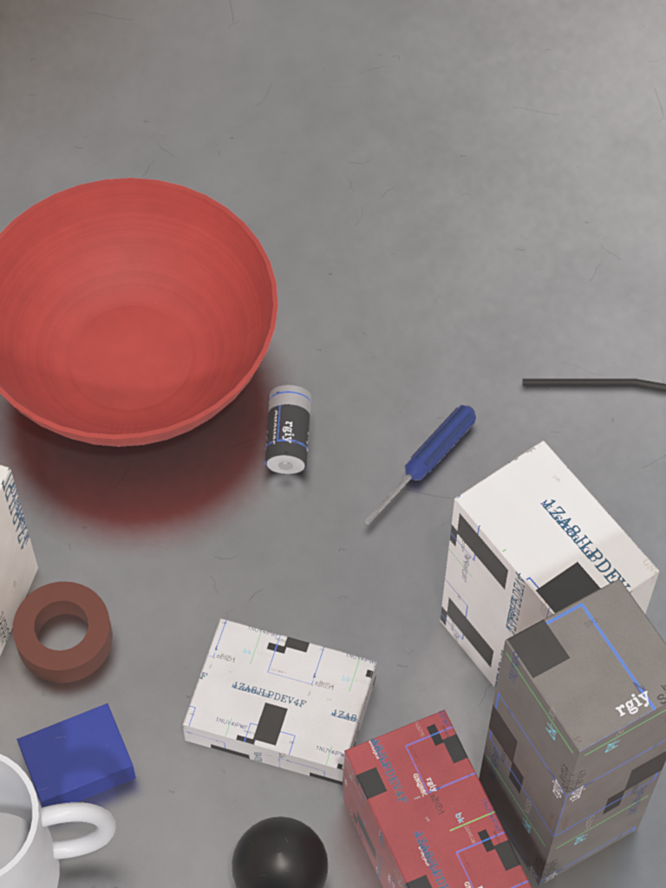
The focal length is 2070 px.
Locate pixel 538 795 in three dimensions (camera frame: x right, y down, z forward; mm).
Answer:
(107, 184, 1082)

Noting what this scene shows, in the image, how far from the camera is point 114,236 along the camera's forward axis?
1344 mm

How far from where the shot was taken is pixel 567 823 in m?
1.08

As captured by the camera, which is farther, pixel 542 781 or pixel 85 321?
pixel 85 321

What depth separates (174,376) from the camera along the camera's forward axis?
132.3cm

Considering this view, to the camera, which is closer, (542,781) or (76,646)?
(542,781)

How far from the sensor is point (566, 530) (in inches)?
43.14

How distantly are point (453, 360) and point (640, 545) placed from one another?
0.17 m

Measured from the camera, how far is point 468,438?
4.287ft

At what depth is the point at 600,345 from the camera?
1340mm

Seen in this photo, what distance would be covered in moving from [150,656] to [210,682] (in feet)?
0.18

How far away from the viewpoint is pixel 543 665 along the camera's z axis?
100.1 cm

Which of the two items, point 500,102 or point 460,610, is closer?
point 460,610

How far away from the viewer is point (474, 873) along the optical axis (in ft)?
3.56

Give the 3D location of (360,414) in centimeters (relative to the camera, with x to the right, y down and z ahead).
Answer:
(1.7, -1.9, 131.5)

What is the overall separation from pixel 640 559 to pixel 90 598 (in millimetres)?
339

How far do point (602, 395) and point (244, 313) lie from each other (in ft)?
0.77
